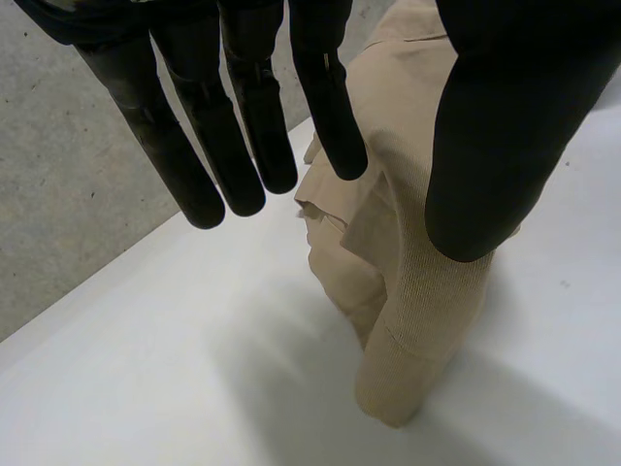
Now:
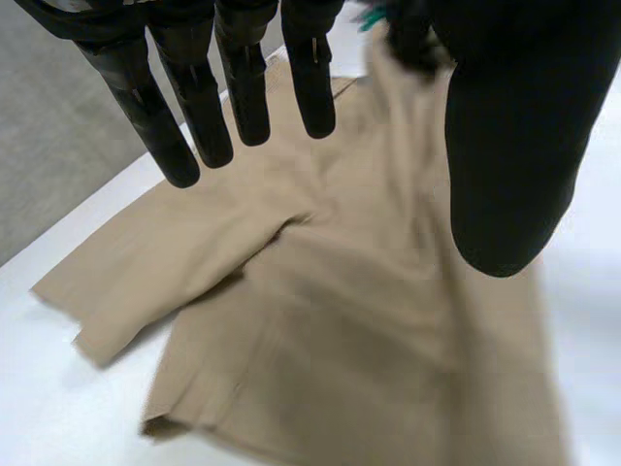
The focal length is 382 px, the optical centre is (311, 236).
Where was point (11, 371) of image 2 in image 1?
[116, 350]
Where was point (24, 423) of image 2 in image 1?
[123, 404]
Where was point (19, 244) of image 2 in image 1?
[135, 236]
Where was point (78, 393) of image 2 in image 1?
[180, 377]
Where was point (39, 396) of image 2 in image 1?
[140, 377]
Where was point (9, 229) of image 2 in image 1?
[128, 221]
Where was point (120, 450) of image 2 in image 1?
[226, 448]
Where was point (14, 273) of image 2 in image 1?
[128, 261]
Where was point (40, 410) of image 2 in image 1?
[140, 392]
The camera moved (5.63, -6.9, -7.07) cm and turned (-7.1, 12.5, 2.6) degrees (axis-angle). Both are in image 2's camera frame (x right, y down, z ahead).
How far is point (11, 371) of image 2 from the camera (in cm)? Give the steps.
In image 1: (116, 350)
Lens distortion: small
Without the rotation = (116, 350) rotated by (7.1, -12.5, -2.6) degrees = (10, 324)
Shift in y = 324 − 371 = -47 px
Pixels from centre = 324 − 236 = 88 px
Depth = (focal length × move down − pixels from centre × move ahead) ÷ shift = (382 × (-6.9) − 88 × (-7.07)) ÷ (-47) = (-2635.8 − (-622.16)) ÷ (-47) = -2013.64 ÷ (-47) = 42.8 cm
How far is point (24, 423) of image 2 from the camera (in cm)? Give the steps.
In image 1: (123, 404)
Lens distortion: small
Without the rotation = (123, 404) rotated by (7.1, -12.5, -2.6) degrees = (27, 380)
Shift in y = 380 − 423 = -43 px
Pixels from centre = 380 − 236 = 144 px
Depth = (focal length × move down − pixels from centre × move ahead) ÷ shift = (382 × (-6.9) − 144 × (-7.07)) ÷ (-43) = (-2635.8 − (-1018.08)) ÷ (-43) = -1617.72 ÷ (-43) = 37.6 cm
